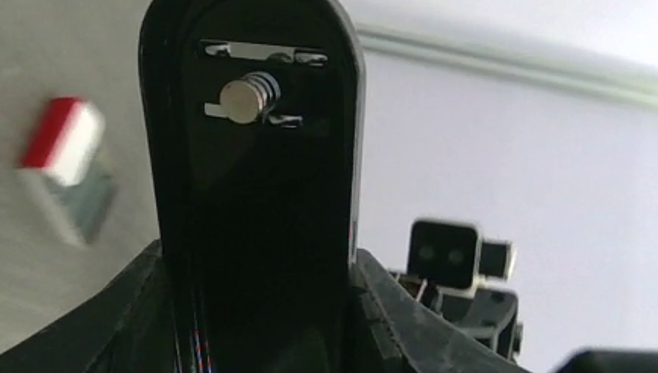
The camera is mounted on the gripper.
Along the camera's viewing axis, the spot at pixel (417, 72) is 92.4 cm out.
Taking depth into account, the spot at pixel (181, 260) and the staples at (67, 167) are 16.1 cm apart.
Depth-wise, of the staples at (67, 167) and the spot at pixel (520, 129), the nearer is the staples at (67, 167).
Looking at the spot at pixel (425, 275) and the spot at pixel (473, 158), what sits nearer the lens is the spot at pixel (425, 275).
